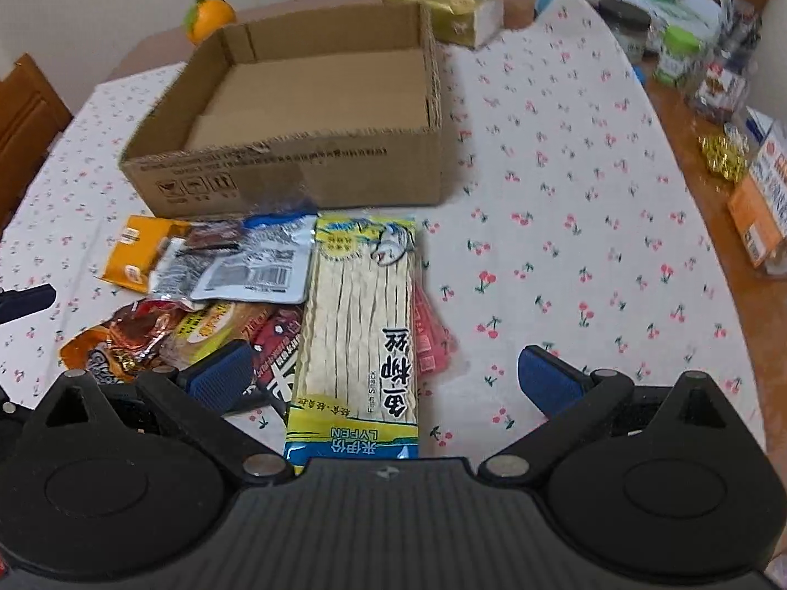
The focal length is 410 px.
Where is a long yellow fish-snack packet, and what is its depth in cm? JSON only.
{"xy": [363, 331], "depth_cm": 22.8}
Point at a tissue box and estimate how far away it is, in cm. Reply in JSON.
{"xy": [451, 10], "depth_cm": 42.2}
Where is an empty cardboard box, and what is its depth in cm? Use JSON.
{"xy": [313, 115], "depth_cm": 38.2}
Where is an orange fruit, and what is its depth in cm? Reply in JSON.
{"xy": [208, 19], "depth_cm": 48.7}
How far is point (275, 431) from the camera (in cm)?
23.4
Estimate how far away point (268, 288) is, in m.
0.244
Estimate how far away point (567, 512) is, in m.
0.044
